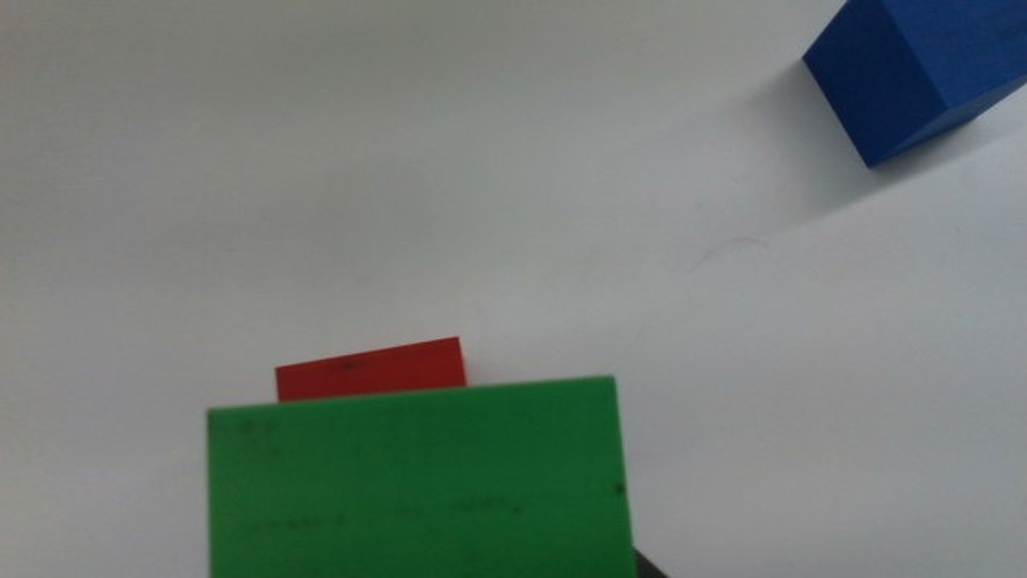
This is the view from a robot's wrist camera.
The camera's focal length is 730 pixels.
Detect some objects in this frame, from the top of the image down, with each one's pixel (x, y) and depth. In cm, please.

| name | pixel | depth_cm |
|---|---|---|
| blue block | [897, 76] | 20.8 |
| red block | [434, 363] | 18.7 |

